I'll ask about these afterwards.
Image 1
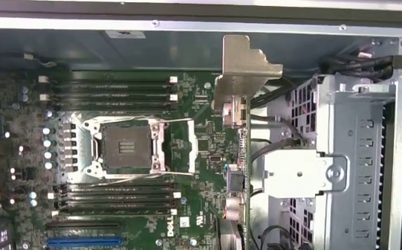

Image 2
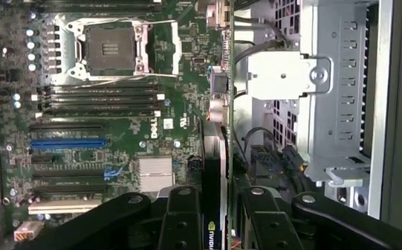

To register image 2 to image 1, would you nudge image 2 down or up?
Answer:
down
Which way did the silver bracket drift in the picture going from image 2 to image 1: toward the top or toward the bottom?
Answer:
toward the bottom
